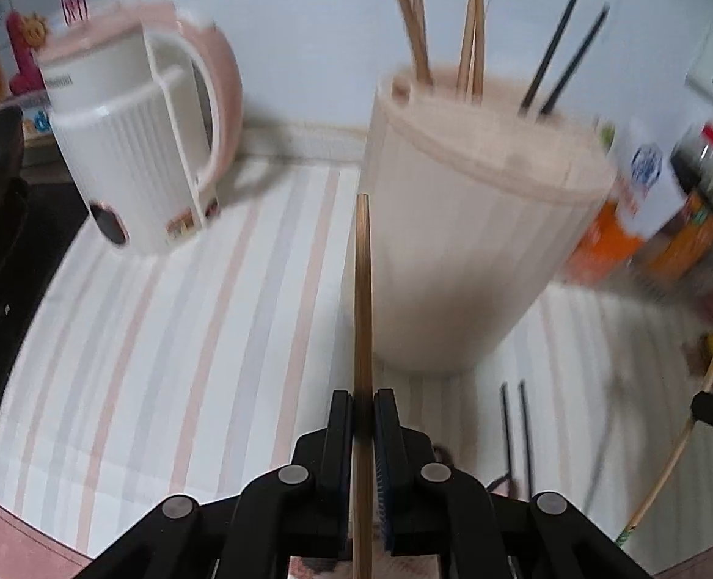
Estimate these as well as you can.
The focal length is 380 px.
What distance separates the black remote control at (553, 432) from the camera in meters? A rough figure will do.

Black remote control not found.

